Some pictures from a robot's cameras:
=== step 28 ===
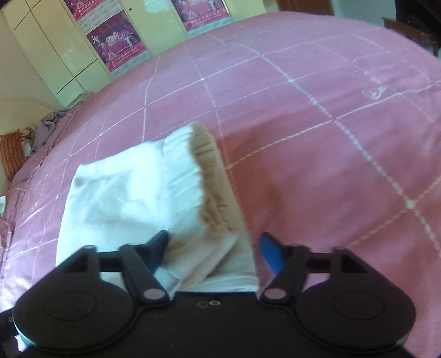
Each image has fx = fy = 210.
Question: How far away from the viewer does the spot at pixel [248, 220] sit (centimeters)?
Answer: 19 cm

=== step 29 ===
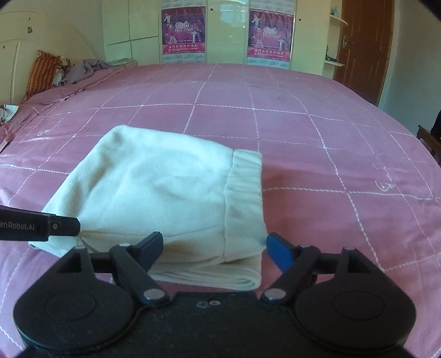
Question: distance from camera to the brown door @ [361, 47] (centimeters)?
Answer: 154 cm

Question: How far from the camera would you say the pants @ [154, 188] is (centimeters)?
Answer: 23 cm

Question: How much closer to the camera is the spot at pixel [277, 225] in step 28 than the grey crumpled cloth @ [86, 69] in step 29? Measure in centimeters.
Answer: 78 cm

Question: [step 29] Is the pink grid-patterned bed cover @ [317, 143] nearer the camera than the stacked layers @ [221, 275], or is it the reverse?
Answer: the stacked layers

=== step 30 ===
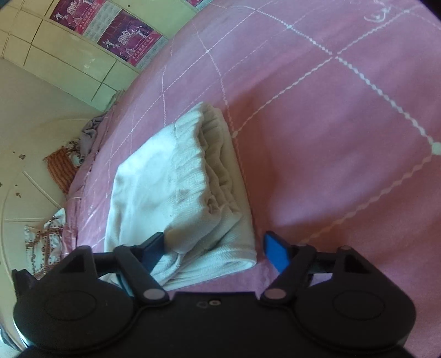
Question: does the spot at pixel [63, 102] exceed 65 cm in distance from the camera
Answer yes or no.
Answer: yes

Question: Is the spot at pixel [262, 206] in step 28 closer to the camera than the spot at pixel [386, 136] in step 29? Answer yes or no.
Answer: yes

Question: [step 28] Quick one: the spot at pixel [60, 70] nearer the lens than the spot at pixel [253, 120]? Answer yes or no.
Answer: no

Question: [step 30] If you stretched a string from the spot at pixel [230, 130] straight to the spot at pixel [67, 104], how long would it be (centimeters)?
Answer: 203 cm

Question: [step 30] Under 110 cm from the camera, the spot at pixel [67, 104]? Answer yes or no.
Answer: no

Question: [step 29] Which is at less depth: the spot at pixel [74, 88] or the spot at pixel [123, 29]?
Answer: the spot at pixel [74, 88]

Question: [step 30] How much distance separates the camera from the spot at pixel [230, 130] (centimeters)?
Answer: 24 cm

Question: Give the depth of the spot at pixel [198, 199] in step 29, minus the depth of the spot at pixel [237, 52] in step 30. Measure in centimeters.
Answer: -9 cm

